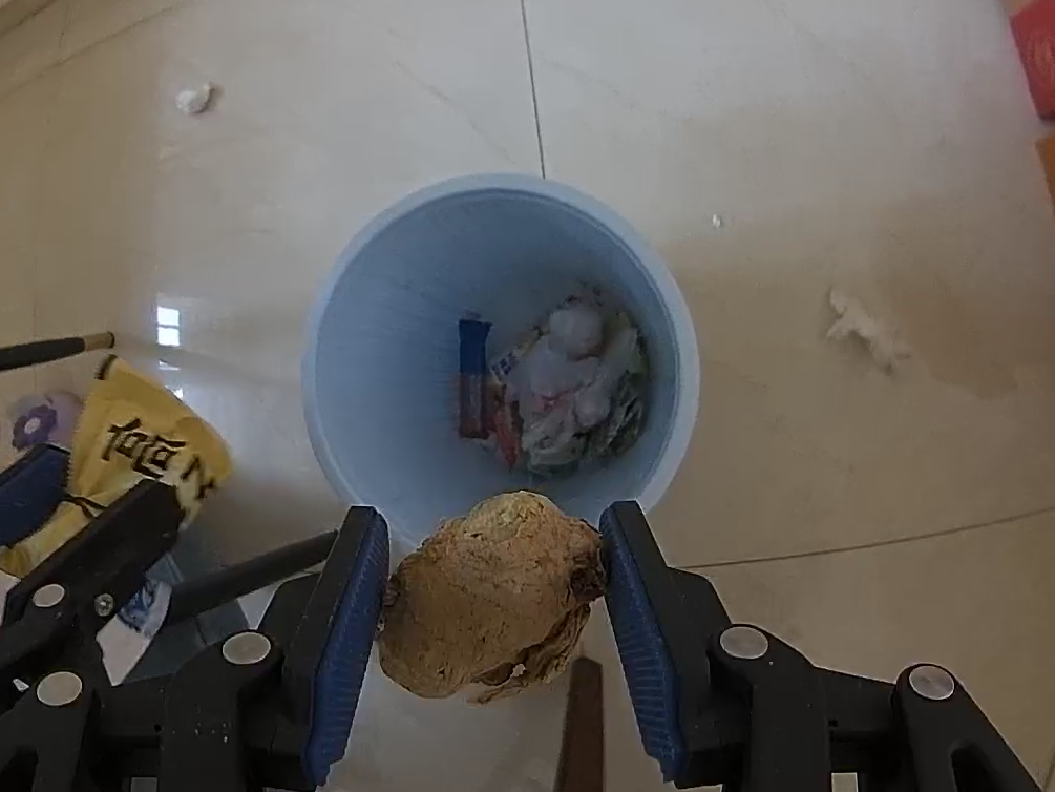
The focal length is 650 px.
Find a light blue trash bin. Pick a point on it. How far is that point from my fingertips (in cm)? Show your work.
Where the fingertips would meet: at (491, 532), depth ≈ 12.9 cm
Light blue trash bin: at (499, 246), depth ≈ 47.3 cm
Forward = object depth − fingertip depth = 47.3 − 12.9 = 34.4 cm
Right of the fingertips ≈ 0.8 cm
Down from the fingertips ≈ -11.6 cm
Straight-line distance = √(forward² + right² + down²) = √(34.4² + 0.8² + (-11.6)²) = 36.3 cm
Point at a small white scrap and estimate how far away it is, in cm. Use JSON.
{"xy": [889, 351], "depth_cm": 52.4}
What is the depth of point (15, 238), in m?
0.821
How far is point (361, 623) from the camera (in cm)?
9.2
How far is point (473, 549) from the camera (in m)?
0.102
